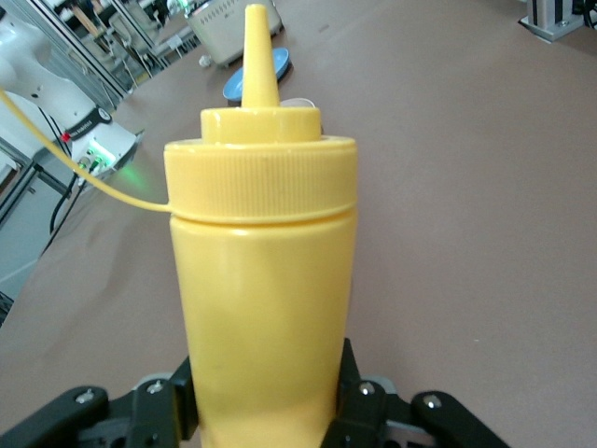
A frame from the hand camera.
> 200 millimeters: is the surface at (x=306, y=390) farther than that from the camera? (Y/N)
N.
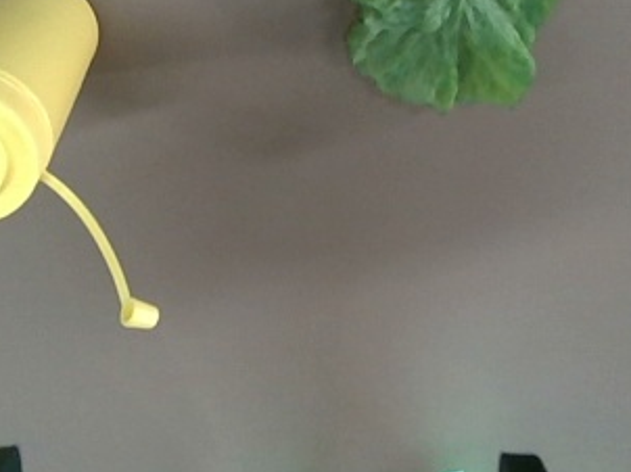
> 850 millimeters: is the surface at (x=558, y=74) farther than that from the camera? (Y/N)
N.
